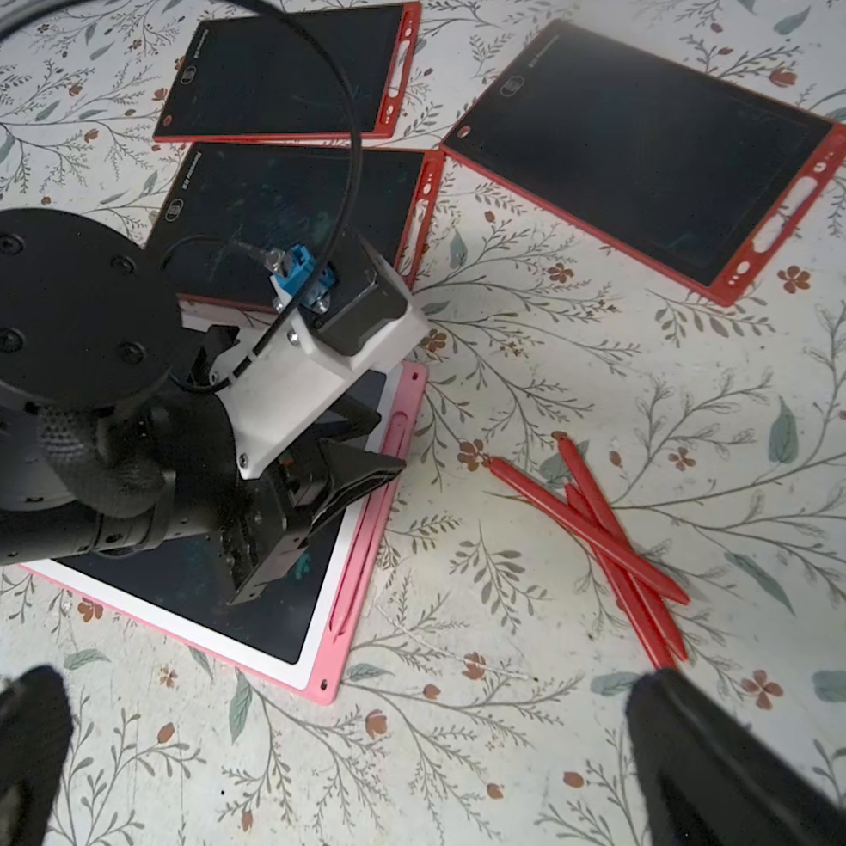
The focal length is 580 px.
Could you tell me how long the tablet at (x=672, y=161) is in the real world? Reply in plain English. Estimated 0.222 meters.
Can you tell how far the tablet at (x=672, y=161) is from the camera? Reply in plain English. Looks like 0.380 meters.
the depth at the red stylus at (x=535, y=494)? Reply in plain English. 0.314 meters.
